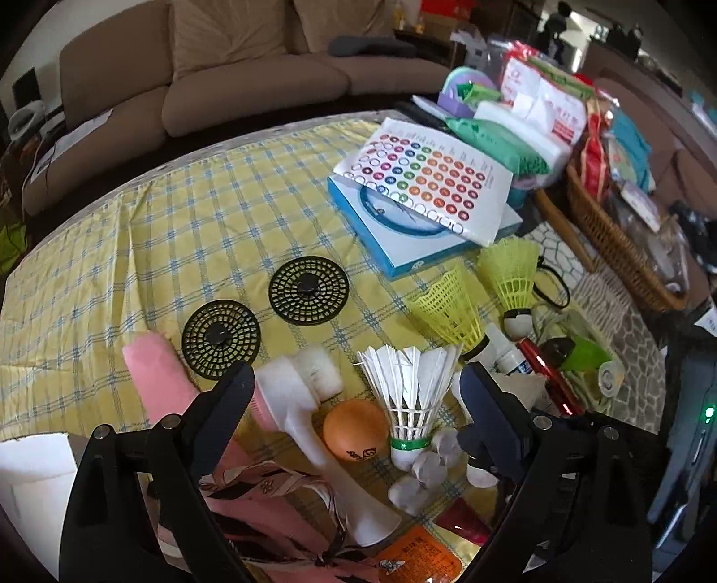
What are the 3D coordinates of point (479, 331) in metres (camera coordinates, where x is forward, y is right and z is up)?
(0.183, 0.088, -0.030)

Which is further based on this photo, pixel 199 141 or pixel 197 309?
pixel 199 141

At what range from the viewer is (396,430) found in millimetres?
146

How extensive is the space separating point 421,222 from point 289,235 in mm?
125

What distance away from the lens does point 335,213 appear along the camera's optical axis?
0.28 meters

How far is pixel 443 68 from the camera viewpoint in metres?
0.94

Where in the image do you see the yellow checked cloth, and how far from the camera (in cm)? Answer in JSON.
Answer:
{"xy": [157, 233], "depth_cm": 24.3}

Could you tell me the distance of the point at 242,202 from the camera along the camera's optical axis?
277 millimetres

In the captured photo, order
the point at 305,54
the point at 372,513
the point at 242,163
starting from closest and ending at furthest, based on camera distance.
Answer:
the point at 372,513 < the point at 242,163 < the point at 305,54

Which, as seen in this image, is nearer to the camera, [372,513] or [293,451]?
[372,513]

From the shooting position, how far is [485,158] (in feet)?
0.87

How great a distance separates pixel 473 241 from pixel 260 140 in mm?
339

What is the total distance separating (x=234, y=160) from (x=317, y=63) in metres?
0.80

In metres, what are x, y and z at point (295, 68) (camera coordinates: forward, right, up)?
(0.721, -0.212, 0.769)

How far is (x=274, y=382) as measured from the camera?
141mm

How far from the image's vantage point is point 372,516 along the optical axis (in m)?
0.11

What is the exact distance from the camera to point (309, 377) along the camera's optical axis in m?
0.15

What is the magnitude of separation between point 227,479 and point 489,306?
24.1 centimetres
